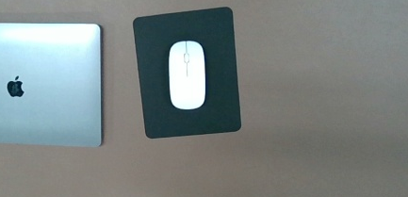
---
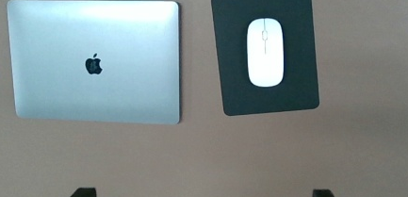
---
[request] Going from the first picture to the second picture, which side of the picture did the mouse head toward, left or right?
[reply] right
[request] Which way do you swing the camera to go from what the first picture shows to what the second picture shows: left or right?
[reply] left
